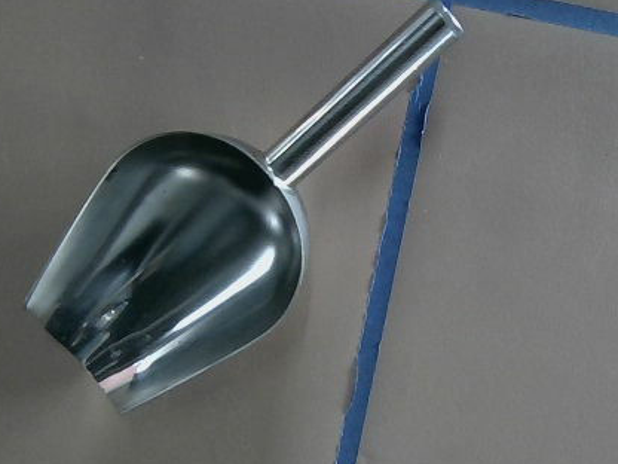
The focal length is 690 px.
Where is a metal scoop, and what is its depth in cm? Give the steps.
Location: (181, 262)
Edge pixels: (78, 359), (436, 2)
Size in the image = √((436 − 78)² + (359 − 2)²) = 506 px
Real size ≈ 23.0 cm
Depth = focal length × real size / size in the image = 690 × 23.0 / 506 = 31.4 cm
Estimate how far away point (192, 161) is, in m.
0.288
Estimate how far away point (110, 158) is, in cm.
33.1
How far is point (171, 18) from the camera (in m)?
0.321
